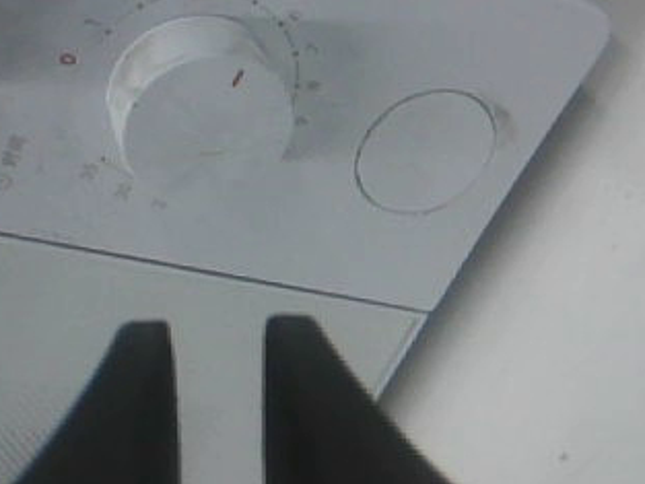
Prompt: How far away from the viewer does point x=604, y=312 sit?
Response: It's about 10.0 inches away.

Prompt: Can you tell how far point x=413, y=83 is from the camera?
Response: Depth: 9.3 inches.

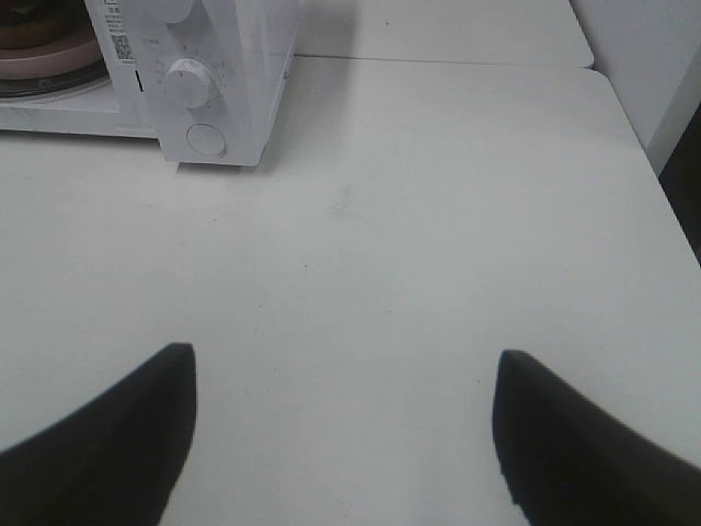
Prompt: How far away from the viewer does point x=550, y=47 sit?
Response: It's about 28.1 inches away.

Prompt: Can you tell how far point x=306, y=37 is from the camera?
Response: Depth: 28.6 inches.

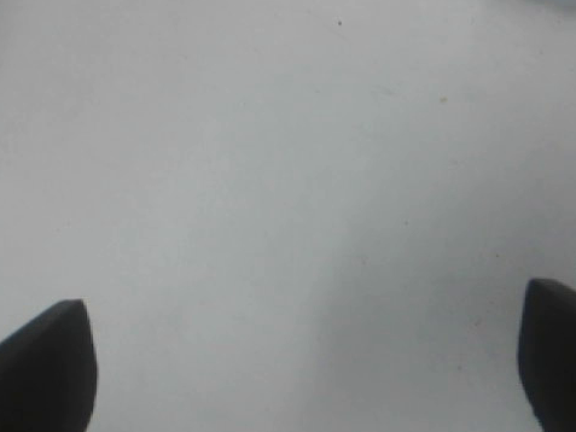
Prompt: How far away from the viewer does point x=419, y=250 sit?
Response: It's about 11.4 inches away.

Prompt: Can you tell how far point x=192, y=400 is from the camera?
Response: Depth: 11.6 inches.

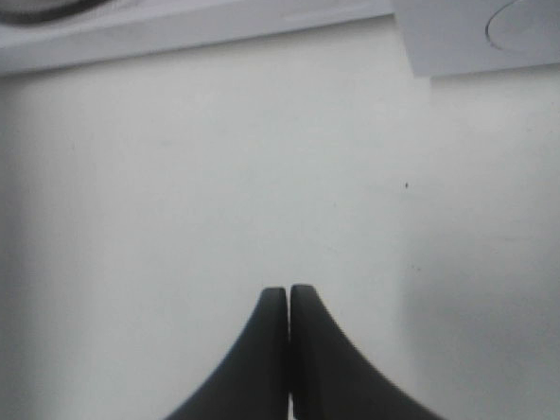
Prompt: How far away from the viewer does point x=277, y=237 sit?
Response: It's about 8.7 inches away.

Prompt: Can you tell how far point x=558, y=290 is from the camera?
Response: Depth: 6.9 inches.

